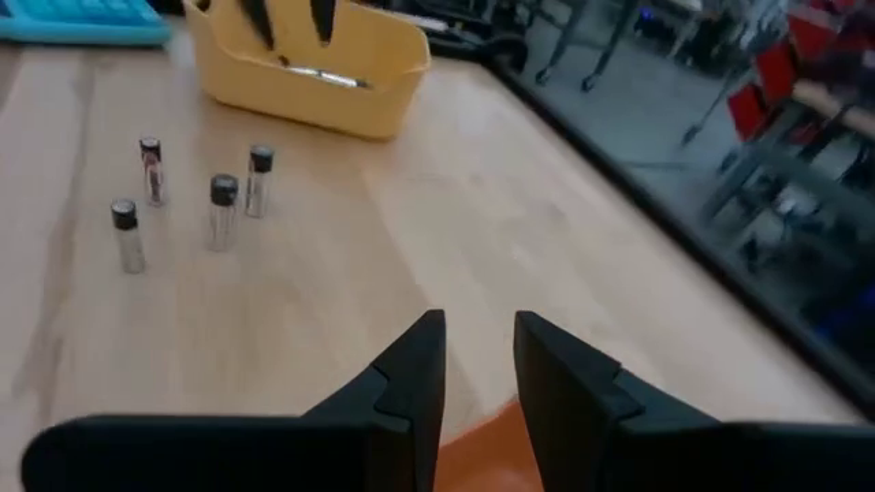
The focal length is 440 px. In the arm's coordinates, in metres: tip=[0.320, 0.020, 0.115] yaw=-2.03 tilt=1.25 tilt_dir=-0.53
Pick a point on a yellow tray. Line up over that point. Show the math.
Yellow tray: pixel (375, 53)
Going straight down, the gripper lands: below the picture
Offset right in the picture ≈ -0.069 m
Offset up in the picture ≈ 0.419 m
Picture right, in the arm's axes = (cos(yaw), sin(yaw)) = (cos(-2.03), sin(-2.03)) = (-0.443, -0.896)
Picture up, in the arm's axes = (-sin(yaw), cos(yaw)) = (0.896, -0.443)
Move = offset right × picture right + offset up × picture up = -0.069 × (-0.443, -0.896) + 0.419 × (0.896, -0.443) = (0.406, -0.124) m
Target = tip + move = (0.320, 0.020) + (0.406, -0.124) = (0.726, -0.104) m
Length of the move = √(0.406² + (-0.124)²) = 0.425 m
Lined up before the move (within 0.02 m)? 0.425 ≥ 0.02, so no
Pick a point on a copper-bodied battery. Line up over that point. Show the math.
Copper-bodied battery: pixel (151, 145)
Going straight down, the gripper lands: below the picture
Offset right in the picture ≈ -0.165 m
Offset up in the picture ≈ 0.156 m
Picture right, in the arm's axes = (cos(yaw), sin(yaw)) = (cos(-2.03), sin(-2.03)) = (-0.443, -0.896)
Picture up, in the arm's axes = (-sin(yaw), cos(yaw)) = (0.896, -0.443)
Move = offset right × picture right + offset up × picture up = -0.165 × (-0.443, -0.896) + 0.156 × (0.896, -0.443) = (0.213, 0.079) m
Target = tip + move = (0.320, 0.020) + (0.213, 0.079) = (0.533, 0.099) m
Length of the move = √(0.213² + 0.079²) = 0.227 m
Lined up before the move (within 0.02 m)? 0.227 ≥ 0.02, so no
